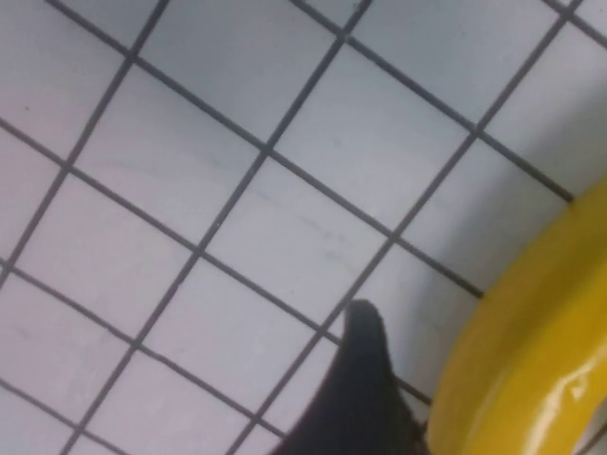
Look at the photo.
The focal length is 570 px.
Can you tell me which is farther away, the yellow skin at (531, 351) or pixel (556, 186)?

Looks like pixel (556, 186).

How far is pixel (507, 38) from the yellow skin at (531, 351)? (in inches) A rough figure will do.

Straight line: 4 inches.

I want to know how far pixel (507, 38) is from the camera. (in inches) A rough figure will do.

Depth: 7 inches.

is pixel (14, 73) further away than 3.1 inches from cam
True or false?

true

